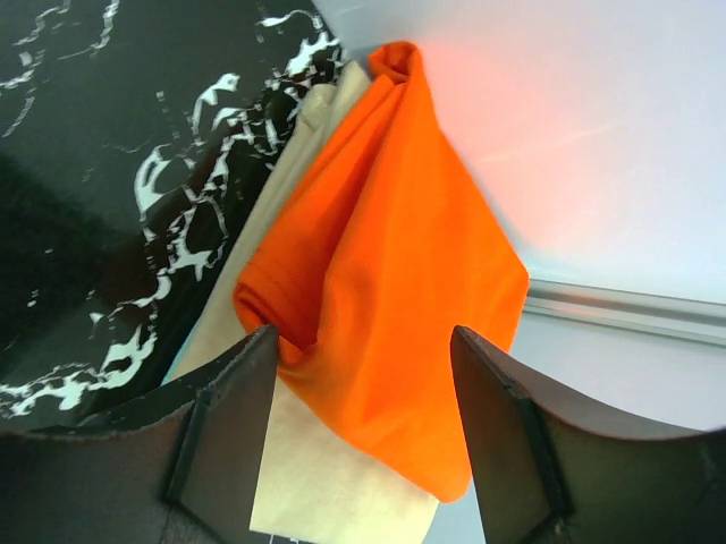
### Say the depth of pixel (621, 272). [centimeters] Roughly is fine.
36 cm.

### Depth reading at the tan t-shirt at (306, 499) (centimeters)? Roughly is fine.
21 cm.

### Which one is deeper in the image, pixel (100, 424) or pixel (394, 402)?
Pixel (394, 402).

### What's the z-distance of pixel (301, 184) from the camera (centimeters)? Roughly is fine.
19 cm.

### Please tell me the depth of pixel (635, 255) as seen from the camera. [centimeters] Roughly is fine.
33 cm.

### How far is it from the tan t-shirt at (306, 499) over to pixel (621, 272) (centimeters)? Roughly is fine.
30 cm.

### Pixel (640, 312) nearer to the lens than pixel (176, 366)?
No.

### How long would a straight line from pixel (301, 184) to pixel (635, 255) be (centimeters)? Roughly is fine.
27 cm.

